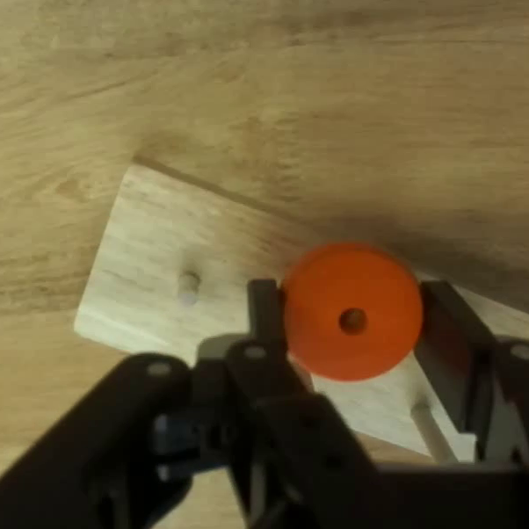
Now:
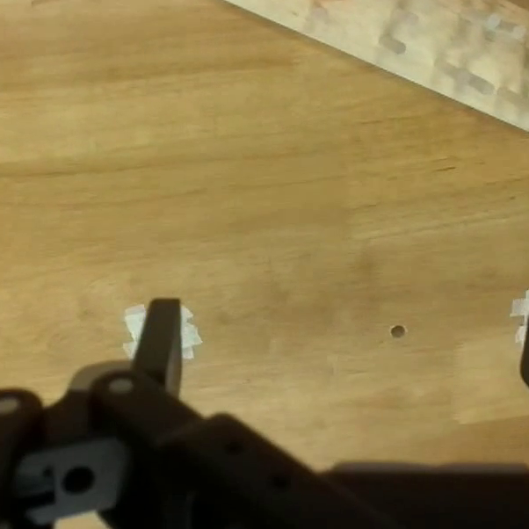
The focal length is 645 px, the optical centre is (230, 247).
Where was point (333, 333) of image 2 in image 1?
out of view
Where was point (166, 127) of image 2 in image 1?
hidden
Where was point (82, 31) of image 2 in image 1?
out of view
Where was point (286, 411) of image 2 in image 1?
out of view
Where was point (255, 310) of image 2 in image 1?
out of view
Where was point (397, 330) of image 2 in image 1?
out of view
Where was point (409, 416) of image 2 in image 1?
out of view
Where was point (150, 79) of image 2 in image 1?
hidden
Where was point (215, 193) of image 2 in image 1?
out of view
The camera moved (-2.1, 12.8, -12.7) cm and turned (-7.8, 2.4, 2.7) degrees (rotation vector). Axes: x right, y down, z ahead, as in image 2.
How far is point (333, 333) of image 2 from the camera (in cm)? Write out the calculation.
Match in image 1: out of view, so can't triangulate
Depth ≈ 41.7 cm
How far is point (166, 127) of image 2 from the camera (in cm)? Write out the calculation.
Match in image 1: hidden, so can't triangulate
Depth ≈ 35.5 cm
